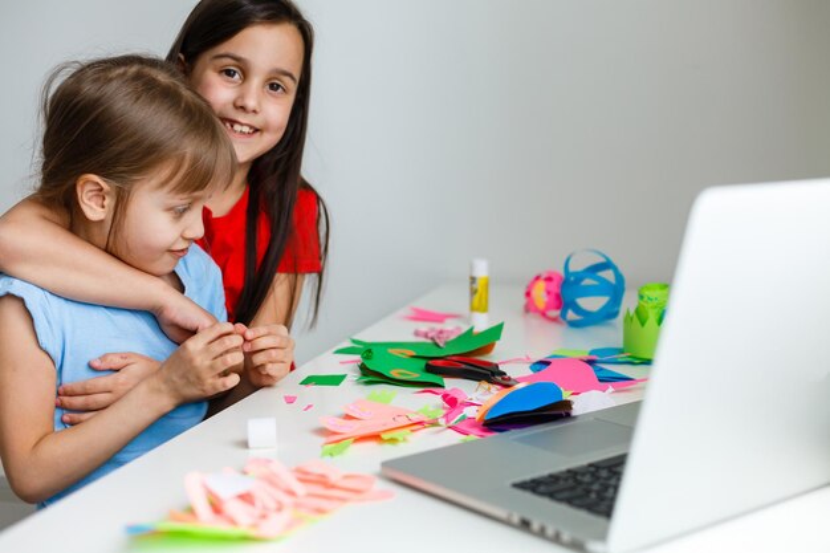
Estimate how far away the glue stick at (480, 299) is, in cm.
167.7
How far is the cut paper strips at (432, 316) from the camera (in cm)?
172.9
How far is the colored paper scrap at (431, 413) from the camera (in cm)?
104.5
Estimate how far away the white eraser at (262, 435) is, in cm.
90.1
